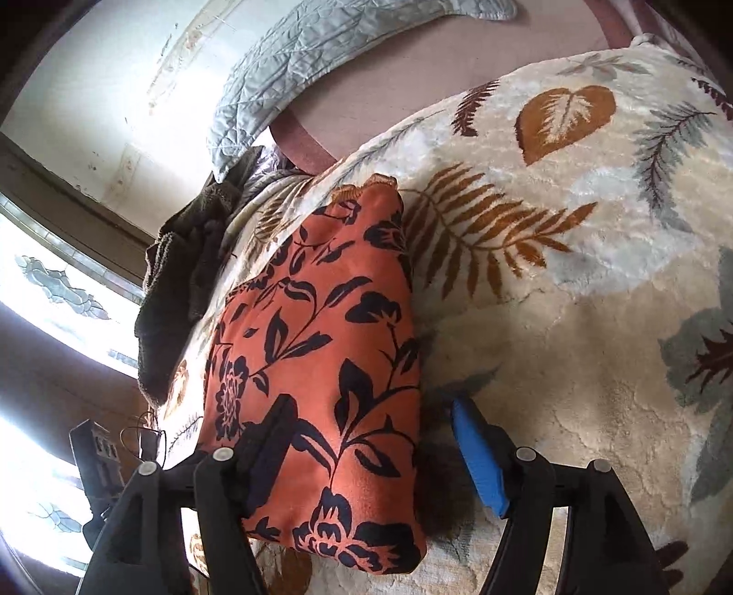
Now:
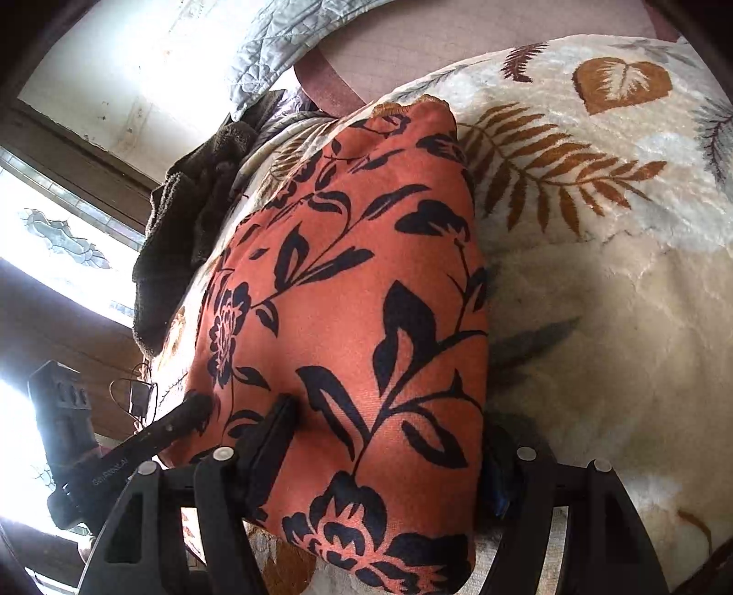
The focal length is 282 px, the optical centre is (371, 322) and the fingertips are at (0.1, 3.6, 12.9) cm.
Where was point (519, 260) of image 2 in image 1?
[450, 324]
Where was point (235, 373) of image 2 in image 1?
[241, 427]
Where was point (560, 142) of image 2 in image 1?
[493, 204]
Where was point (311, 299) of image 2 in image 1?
[292, 370]
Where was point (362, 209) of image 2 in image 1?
[324, 298]
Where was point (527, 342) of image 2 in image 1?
[456, 388]
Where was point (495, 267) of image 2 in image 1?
[432, 331]
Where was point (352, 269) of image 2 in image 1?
[319, 350]
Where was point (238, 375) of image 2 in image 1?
[243, 428]
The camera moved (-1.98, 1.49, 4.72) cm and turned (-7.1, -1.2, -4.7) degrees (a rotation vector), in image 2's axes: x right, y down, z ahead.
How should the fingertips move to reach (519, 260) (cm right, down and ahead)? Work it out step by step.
Match in image 1: (450, 324)
Lens distortion: too large to triangulate
Depth: about 12.6 cm
Right of the camera: about 7.5 cm
Down from the camera: about -3.1 cm
From the fingertips = (right, down, depth) - fingertips = (7.5, -3.1, 12.6) - (0.1, 3.6, 12.9) = (7.4, -6.7, -0.3) cm
Would closing now pinch that exact spot? no
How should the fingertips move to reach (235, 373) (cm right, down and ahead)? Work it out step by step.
Match in image 1: (241, 427)
Lens distortion: too large to triangulate
Depth: about 13.3 cm
Right of the camera: about -7.1 cm
Down from the camera: about 2.6 cm
From the fingertips = (right, down, depth) - fingertips = (-7.1, 2.6, 13.3) - (0.1, 3.6, 12.9) = (-7.2, -1.0, 0.4) cm
Would closing now pinch that exact spot? no
